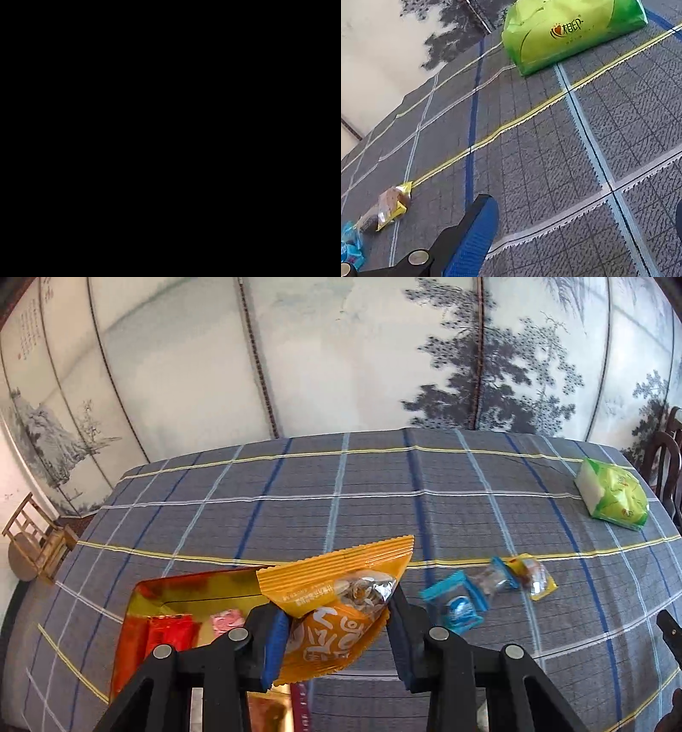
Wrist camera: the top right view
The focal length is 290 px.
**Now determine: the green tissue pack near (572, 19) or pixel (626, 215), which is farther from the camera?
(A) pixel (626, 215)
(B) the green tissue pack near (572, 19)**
B

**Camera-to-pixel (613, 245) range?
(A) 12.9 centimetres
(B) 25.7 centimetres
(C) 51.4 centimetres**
A

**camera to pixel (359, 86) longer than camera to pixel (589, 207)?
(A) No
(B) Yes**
B

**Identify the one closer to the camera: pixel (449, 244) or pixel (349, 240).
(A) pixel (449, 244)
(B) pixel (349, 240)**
A

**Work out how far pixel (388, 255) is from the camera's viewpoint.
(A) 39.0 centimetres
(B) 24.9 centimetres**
B

